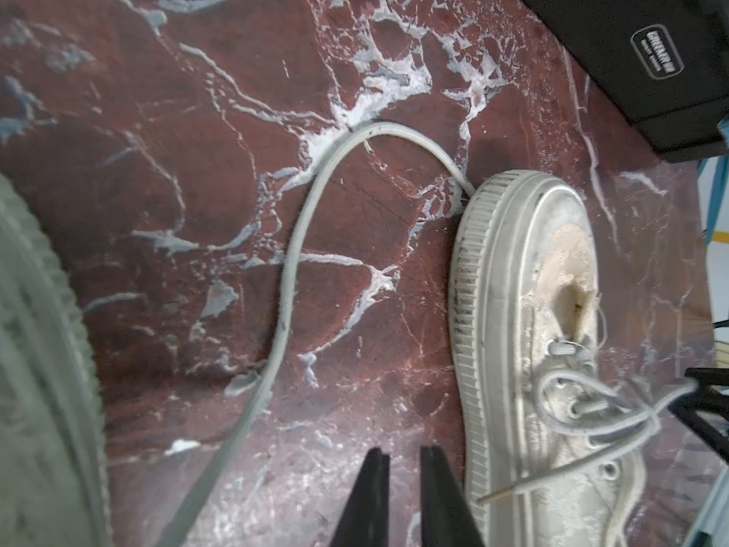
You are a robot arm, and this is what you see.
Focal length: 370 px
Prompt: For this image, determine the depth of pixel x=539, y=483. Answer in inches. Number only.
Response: 6.5

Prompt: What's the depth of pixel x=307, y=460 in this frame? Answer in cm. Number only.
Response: 16.3

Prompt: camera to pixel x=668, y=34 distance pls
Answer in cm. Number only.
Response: 23.5

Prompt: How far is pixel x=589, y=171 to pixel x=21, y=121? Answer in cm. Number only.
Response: 35.0

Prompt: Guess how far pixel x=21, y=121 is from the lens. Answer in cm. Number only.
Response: 11.9

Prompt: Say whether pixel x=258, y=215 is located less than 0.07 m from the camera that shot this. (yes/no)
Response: No.

